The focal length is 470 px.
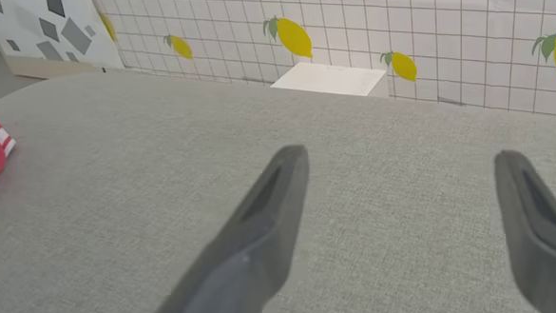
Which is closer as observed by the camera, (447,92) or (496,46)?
(496,46)

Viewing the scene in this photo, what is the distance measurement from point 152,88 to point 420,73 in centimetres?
57.6

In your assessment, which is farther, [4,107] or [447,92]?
[447,92]

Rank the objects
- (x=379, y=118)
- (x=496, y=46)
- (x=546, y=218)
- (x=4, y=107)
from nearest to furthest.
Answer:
(x=546, y=218) < (x=379, y=118) < (x=4, y=107) < (x=496, y=46)

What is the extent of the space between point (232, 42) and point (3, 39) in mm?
910

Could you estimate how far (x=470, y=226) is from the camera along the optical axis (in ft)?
0.896

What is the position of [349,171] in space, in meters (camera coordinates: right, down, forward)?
(0.053, 0.011, 0.344)

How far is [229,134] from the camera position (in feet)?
1.407

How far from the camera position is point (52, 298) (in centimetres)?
31.1

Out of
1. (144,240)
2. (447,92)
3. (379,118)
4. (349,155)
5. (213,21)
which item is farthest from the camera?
(213,21)

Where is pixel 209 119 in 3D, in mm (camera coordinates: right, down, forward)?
(-61, -35, 461)

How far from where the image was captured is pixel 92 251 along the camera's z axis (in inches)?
13.18

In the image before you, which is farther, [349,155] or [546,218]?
[349,155]

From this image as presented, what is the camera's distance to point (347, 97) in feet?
1.493

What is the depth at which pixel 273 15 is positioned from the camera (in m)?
1.050

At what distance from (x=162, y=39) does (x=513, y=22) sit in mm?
882

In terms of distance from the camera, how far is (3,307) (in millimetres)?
315

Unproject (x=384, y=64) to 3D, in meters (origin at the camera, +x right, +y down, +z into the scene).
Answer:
(0.224, -0.195, 0.966)

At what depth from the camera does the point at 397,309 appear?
0.241 meters

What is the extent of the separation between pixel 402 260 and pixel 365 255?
2.2 centimetres

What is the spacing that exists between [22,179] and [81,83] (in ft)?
0.761

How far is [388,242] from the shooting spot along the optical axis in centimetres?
27.9

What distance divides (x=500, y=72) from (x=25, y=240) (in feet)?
2.582
